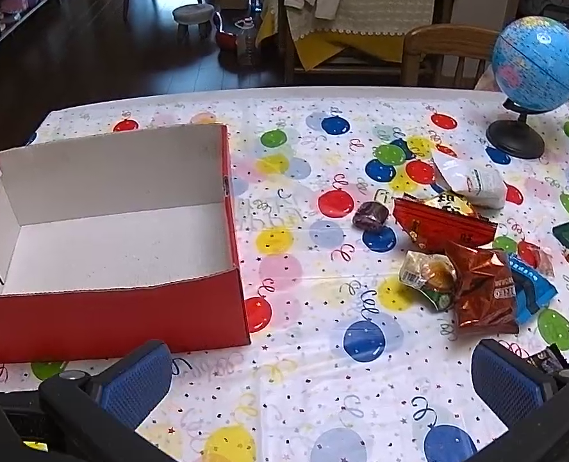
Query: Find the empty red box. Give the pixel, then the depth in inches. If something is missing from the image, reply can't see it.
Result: (97, 309), 14.0 inches
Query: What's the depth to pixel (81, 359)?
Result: Around 16.1 inches.
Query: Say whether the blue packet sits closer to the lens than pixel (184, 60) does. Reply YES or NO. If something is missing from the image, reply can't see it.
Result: YES
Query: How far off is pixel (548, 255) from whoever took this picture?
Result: Roughly 19.6 inches.
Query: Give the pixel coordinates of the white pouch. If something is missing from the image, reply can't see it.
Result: (471, 182)
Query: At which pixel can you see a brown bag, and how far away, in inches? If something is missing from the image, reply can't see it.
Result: (486, 292), 15.8 inches
